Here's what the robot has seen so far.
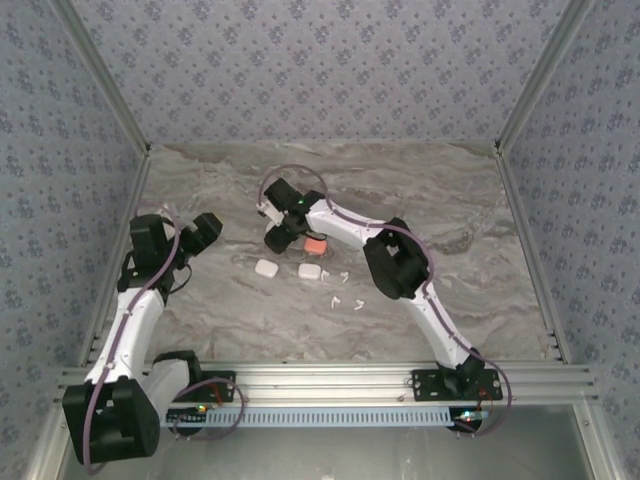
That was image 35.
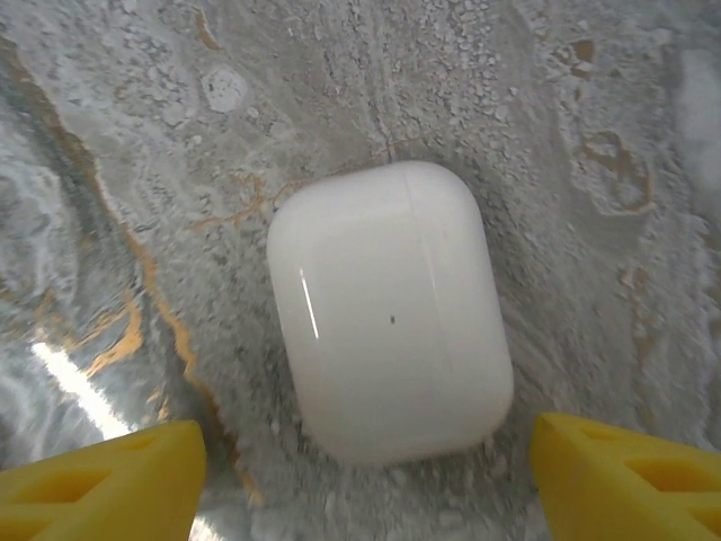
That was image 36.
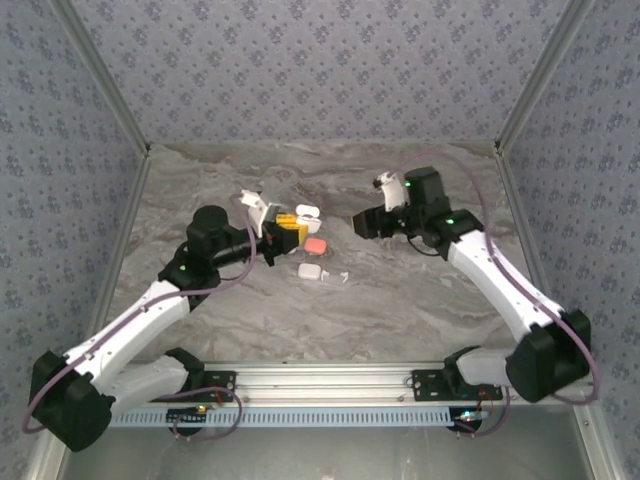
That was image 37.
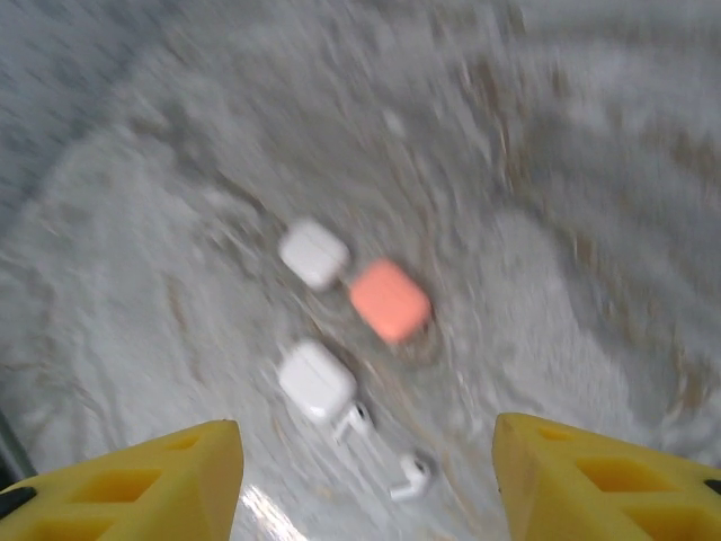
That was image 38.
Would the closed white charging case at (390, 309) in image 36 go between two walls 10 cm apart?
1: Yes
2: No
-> 1
